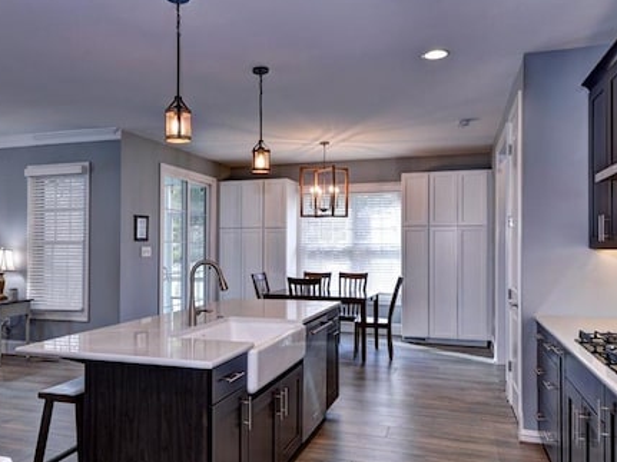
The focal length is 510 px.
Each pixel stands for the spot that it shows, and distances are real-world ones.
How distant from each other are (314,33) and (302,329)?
181cm

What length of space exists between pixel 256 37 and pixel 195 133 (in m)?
2.83

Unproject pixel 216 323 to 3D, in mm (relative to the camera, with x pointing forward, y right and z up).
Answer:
(2880, -530, -537)

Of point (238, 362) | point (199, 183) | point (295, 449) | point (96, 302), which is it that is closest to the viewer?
point (238, 362)

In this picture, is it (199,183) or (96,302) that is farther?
(199,183)

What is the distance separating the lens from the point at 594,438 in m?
2.03

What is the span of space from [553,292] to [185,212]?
197 inches

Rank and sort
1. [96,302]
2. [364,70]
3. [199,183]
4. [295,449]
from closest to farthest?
[295,449] < [364,70] < [96,302] < [199,183]

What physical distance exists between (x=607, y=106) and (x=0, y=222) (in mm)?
6441

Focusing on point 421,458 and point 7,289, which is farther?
point 7,289

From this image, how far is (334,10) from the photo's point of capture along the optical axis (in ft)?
9.52

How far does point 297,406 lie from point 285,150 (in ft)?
15.0

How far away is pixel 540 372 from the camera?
3.34 metres

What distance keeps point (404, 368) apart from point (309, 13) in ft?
12.9

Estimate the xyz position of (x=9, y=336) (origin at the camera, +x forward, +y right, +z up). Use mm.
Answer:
(6071, -3734, -1321)

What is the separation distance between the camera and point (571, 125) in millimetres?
3558

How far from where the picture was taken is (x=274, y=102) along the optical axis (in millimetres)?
4688

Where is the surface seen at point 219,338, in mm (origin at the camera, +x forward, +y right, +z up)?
(2890, -516, -622)

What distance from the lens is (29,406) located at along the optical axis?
13.2 feet

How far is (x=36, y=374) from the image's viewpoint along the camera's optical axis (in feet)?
16.7

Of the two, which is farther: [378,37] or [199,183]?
[199,183]

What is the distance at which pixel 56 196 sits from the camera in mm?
5958

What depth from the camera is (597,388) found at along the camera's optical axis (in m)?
1.98
